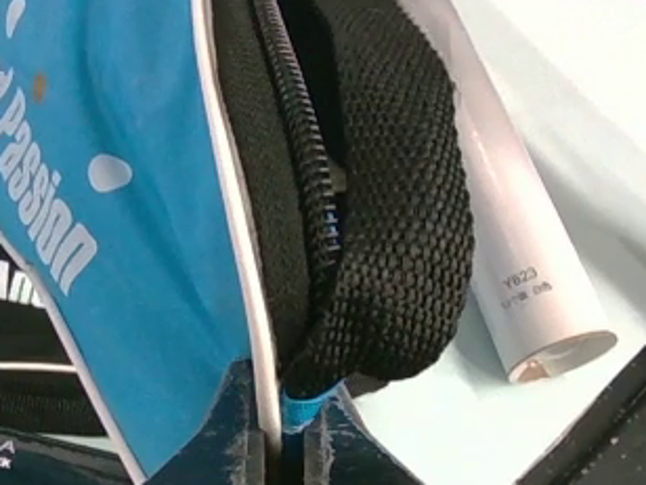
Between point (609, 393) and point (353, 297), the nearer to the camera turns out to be point (353, 297).
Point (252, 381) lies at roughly 128 millimeters from the camera.
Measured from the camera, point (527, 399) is 496 millimeters away.
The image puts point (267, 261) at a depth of 122 millimeters.
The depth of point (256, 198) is 126 millimeters.
